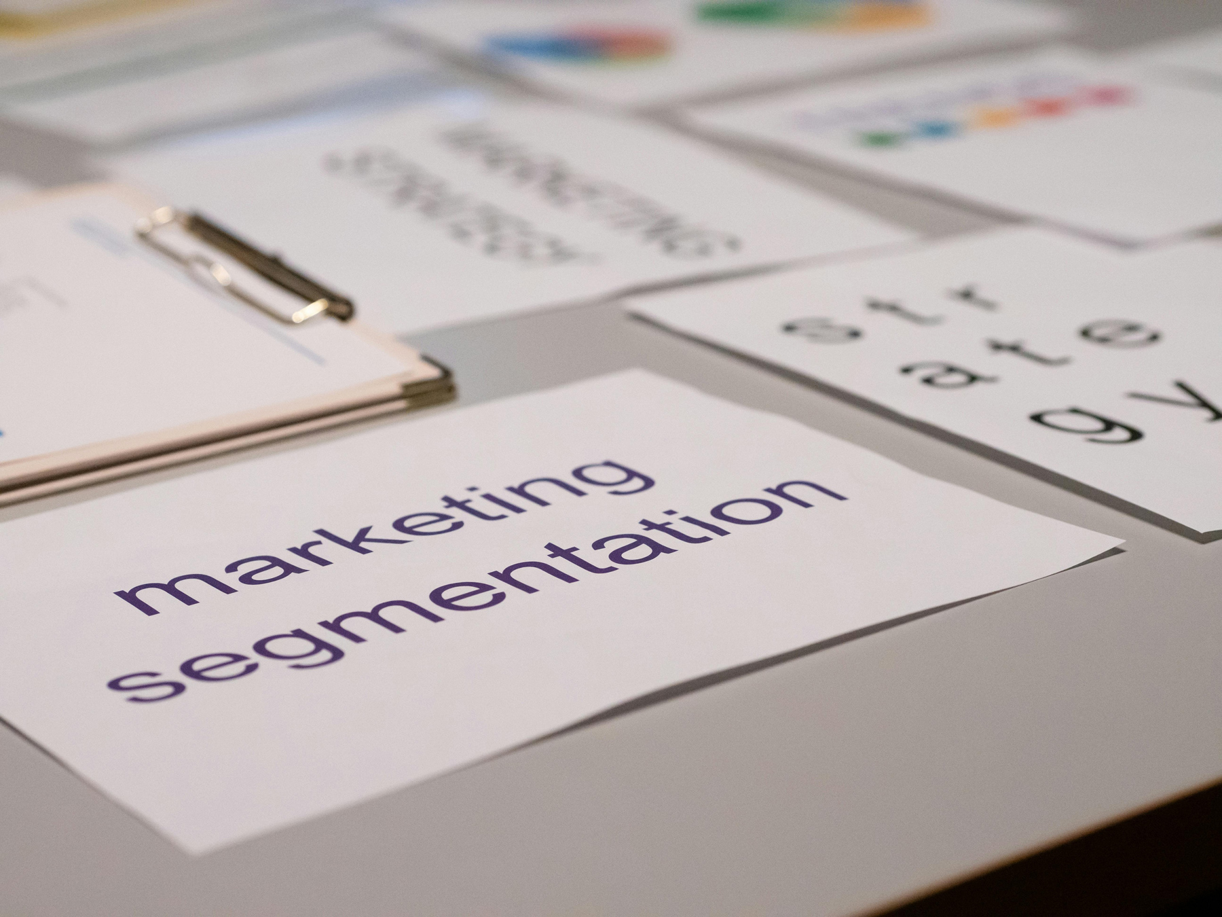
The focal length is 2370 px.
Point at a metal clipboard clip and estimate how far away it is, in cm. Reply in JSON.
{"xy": [246, 258], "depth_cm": 82.1}
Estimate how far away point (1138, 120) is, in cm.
101.6
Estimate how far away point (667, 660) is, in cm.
61.2
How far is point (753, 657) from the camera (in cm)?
61.4
